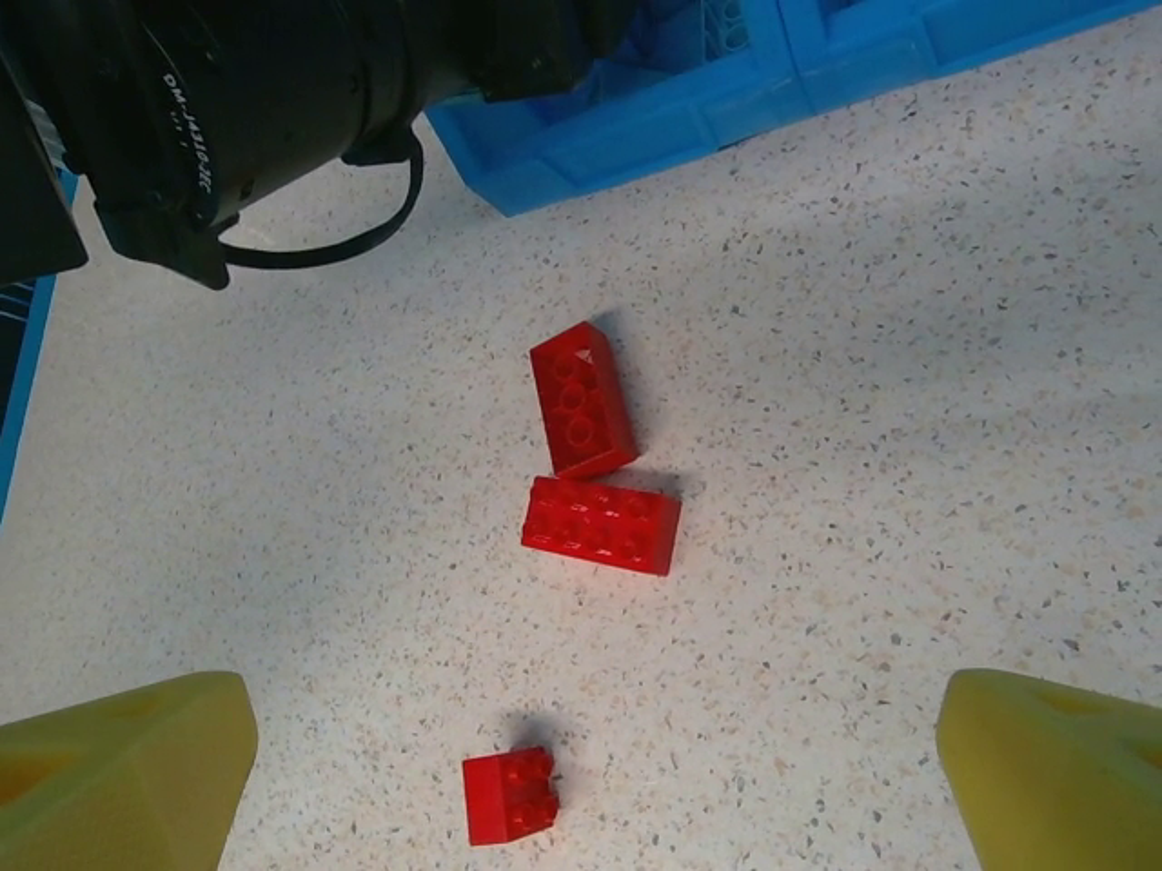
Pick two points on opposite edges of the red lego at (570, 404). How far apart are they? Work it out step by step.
True span ~ 3.5 cm
Endpoints: (542, 412), (619, 391)
Apparent span = sqrt((619 - 542)**2 + (412 - 391)**2) = 80 px
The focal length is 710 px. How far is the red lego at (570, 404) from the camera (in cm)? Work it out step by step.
Distance from the camera = focal length * true span / apparent span = 710 * 3.5 / 80 = 31.1 cm
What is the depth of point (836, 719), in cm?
24.5
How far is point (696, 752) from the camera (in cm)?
26.8
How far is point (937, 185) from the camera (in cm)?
26.9
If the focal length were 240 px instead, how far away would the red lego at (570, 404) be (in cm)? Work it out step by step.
Distance from the camera = focal length * true span / apparent span = 240 * 3.5 / 80 = 10.5 cm
